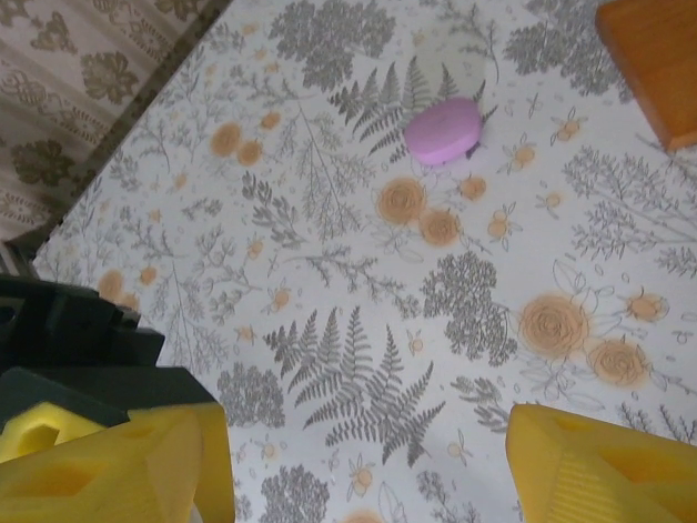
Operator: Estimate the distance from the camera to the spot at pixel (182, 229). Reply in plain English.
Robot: In this image, the depth of the spot at pixel (182, 229) is roughly 44.7 cm.
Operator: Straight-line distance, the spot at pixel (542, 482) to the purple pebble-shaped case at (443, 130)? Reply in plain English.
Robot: The distance from the spot at pixel (542, 482) to the purple pebble-shaped case at (443, 130) is 28.7 cm.
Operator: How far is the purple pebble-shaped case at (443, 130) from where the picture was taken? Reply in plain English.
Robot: The depth of the purple pebble-shaped case at (443, 130) is 32.7 cm.
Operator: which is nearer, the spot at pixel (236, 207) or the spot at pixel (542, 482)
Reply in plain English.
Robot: Between the spot at pixel (236, 207) and the spot at pixel (542, 482), the lens is nearest to the spot at pixel (542, 482).
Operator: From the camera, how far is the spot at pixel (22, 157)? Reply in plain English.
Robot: Relative to the camera, the spot at pixel (22, 157) sits at a depth of 54.0 cm.
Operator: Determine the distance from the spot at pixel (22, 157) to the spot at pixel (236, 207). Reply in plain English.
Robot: From the spot at pixel (22, 157) to the spot at pixel (236, 207) it is 33.1 cm.
